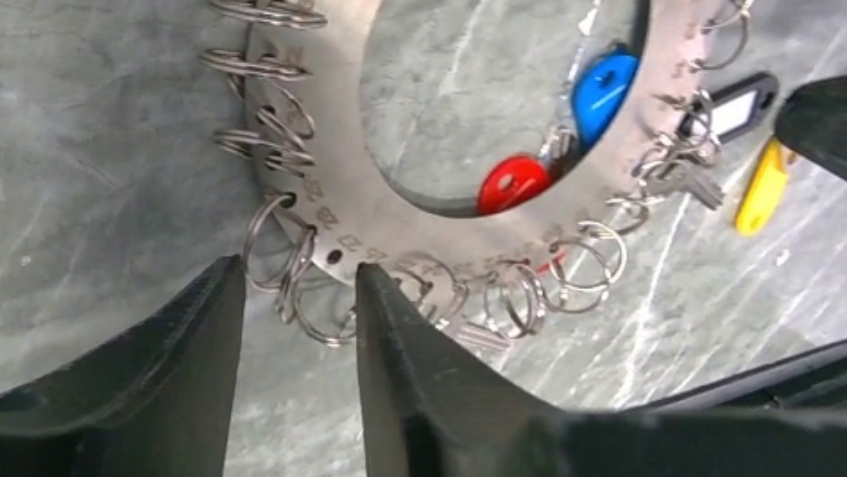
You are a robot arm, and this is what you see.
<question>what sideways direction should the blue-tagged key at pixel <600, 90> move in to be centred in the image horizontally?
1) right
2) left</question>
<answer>2</answer>
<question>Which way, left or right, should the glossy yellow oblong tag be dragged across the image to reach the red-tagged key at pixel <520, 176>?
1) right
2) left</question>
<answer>2</answer>
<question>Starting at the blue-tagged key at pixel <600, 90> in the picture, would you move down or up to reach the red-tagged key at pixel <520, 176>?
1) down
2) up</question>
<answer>1</answer>
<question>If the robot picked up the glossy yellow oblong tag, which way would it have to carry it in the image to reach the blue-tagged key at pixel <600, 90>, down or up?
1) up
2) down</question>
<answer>1</answer>
